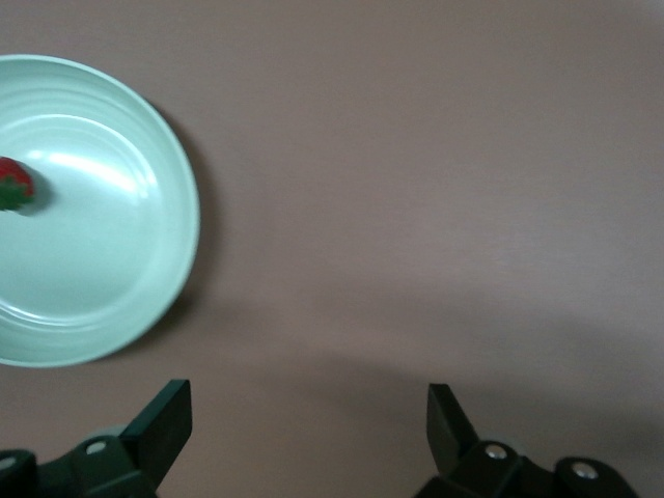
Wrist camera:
Suppose the gripper grabbed at its current spot and missed the red strawberry near (17,189); from the camera's view, was the miss to the left or right of the red strawberry near (17,189)? -> Right
If this photo were mirrored left to right, would the red strawberry near (17,189) end up on the left half? -> No
